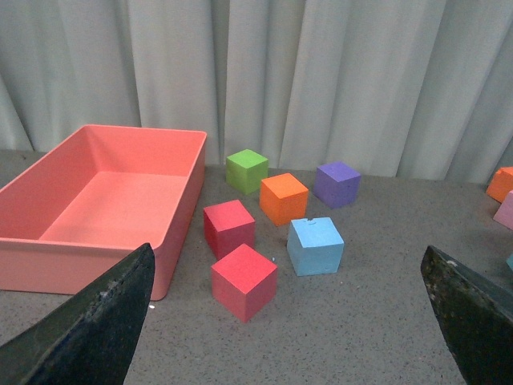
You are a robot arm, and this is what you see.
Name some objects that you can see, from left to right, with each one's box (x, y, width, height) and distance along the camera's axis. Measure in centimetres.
pink storage bin: [0, 125, 207, 175]; 61.7 cm
pink cube: [204, 200, 51, 60]; 45.8 cm
pink cube: [211, 245, 66, 77]; 37.8 cm
green cube: [226, 149, 43, 46]; 60.9 cm
orange cube: [260, 173, 49, 53]; 52.7 cm
light blue cube: [287, 217, 58, 59]; 43.4 cm
purple cube: [313, 161, 48, 48]; 58.0 cm
orange cube: [487, 167, 26, 36]; 64.8 cm
pink cube: [493, 191, 20, 38]; 59.1 cm

